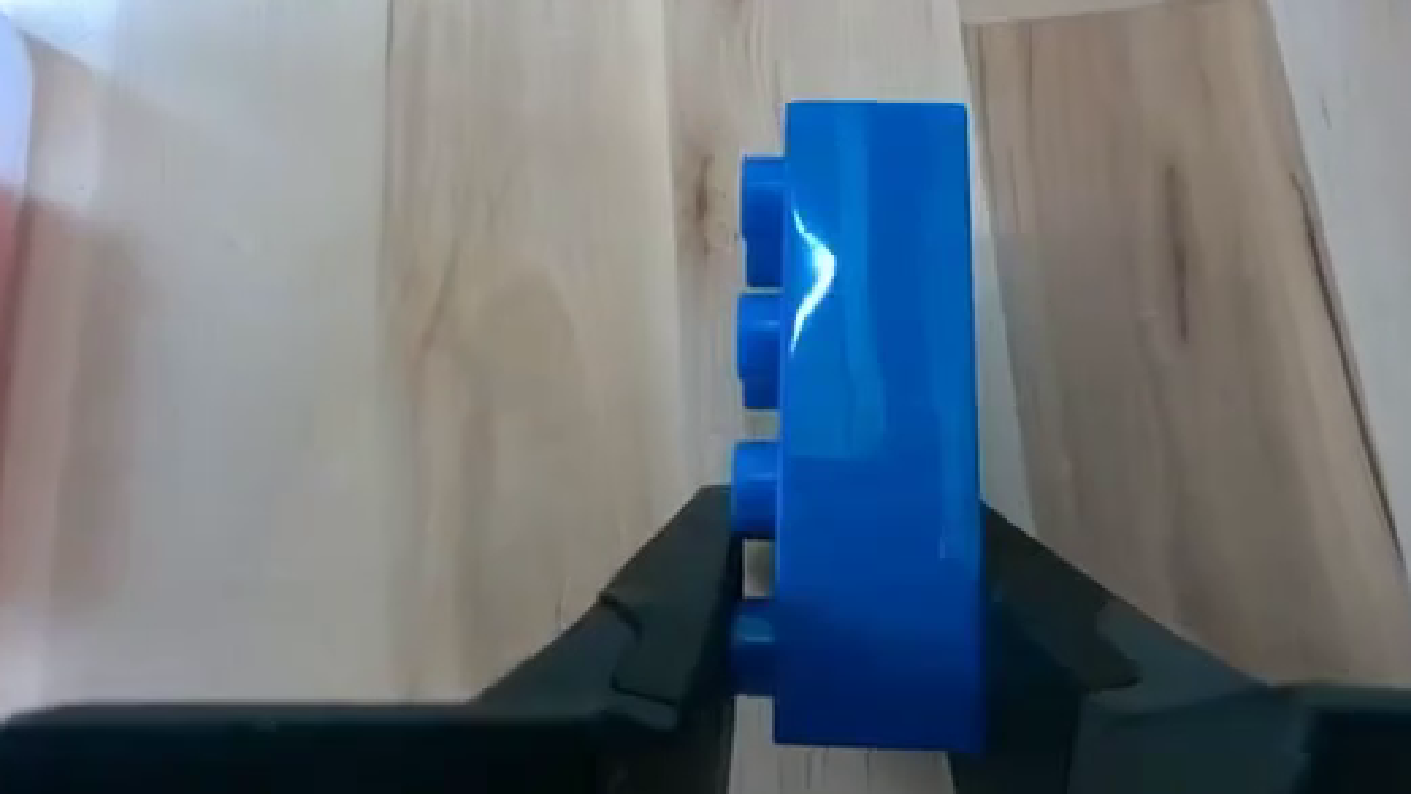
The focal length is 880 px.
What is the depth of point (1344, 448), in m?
0.112
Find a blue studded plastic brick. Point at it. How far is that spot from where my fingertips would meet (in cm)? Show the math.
Where the fingertips would meet: pixel (835, 535), depth ≈ 11.0 cm
Blue studded plastic brick: pixel (859, 646), depth ≈ 7.9 cm
Forward = object depth - fingertip depth = 7.9 - 11.0 = -3.1 cm
Right of the fingertips ≈ -0.1 cm
Down from the fingertips ≈ 0.5 cm
Distance = sqrt(forward^2 + right^2 + down^2) = sqrt((-3.1)^2 + (-0.1)^2 + 0.5^2) = 3.1 cm
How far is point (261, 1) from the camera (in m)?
0.141
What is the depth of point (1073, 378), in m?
0.117
